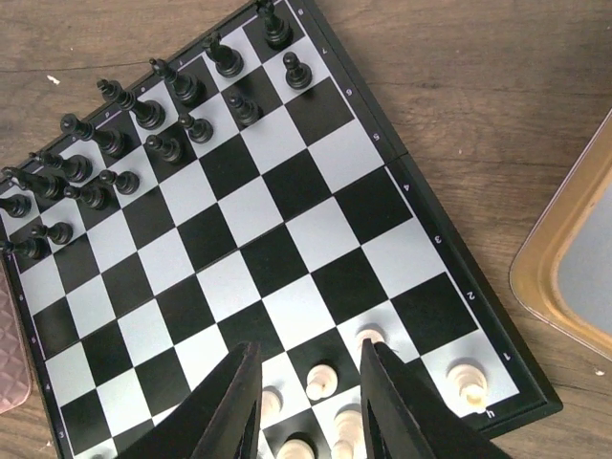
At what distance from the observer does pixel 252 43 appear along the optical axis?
0.232 m

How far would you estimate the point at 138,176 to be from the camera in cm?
24.3

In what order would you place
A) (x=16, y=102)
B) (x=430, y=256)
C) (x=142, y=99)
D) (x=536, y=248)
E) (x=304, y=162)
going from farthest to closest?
(x=16, y=102), (x=142, y=99), (x=304, y=162), (x=430, y=256), (x=536, y=248)

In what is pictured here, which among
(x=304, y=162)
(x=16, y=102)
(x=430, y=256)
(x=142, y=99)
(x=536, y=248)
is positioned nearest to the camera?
(x=536, y=248)

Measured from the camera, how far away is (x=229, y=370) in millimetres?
75

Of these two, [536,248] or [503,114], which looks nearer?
[536,248]

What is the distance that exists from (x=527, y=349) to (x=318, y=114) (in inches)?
6.36

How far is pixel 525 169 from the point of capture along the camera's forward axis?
0.197 metres

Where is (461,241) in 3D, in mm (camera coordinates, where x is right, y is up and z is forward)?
(79, -6, 187)

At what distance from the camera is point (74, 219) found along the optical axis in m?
0.254

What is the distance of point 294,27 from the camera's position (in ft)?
0.742

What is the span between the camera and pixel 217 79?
236mm

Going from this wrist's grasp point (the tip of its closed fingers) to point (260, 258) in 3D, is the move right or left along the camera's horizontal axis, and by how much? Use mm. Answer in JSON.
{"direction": "left", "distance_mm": 27}

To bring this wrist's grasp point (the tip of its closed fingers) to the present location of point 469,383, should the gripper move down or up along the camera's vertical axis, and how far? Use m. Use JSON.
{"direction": "down", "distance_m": 0.032}

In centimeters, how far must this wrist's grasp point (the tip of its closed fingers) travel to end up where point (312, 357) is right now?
10.9

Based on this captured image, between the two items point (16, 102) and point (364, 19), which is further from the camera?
point (16, 102)

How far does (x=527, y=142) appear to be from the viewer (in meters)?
0.198

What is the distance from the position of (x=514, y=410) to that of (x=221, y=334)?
0.505 feet

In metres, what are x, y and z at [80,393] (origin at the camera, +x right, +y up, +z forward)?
(-0.143, -0.105, 0.237)

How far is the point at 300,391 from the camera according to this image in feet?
0.652

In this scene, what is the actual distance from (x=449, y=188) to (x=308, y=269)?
90 millimetres

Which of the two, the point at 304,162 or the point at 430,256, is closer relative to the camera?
the point at 430,256

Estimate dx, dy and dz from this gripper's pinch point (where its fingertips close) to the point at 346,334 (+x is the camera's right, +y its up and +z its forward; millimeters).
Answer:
(21, -21, 101)

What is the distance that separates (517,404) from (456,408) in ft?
0.089

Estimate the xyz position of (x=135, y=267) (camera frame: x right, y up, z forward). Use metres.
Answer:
(-0.107, -0.024, 0.236)

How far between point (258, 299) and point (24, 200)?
19.1cm

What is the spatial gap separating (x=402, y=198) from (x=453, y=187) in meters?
0.033
